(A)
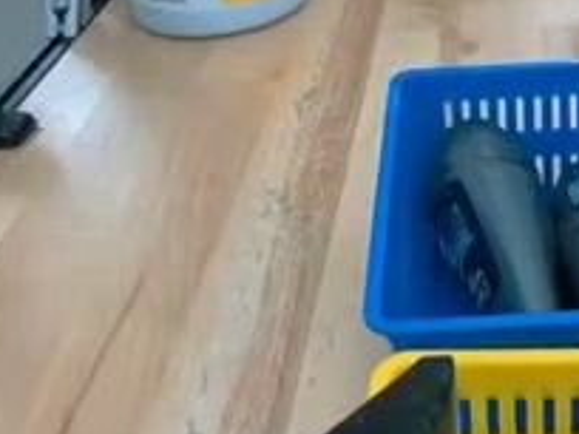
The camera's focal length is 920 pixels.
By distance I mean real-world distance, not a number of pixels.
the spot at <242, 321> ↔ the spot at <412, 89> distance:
0.107 m
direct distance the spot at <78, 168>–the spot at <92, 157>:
0.011 m
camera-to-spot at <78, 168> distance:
0.452 m
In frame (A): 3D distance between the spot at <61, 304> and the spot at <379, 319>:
0.166 m
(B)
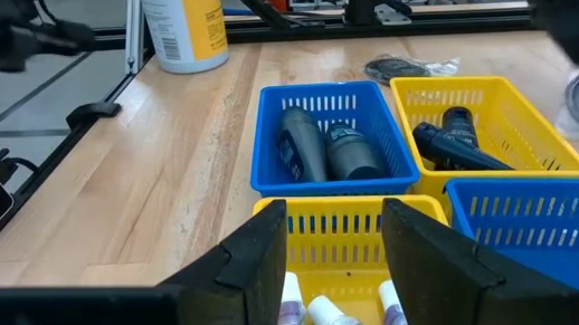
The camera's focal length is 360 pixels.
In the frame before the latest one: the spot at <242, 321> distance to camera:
0.338 m
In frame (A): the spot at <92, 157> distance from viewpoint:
0.460 m
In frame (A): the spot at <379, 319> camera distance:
0.237 m
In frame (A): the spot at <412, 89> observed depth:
0.350 m
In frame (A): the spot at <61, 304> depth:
0.366 m
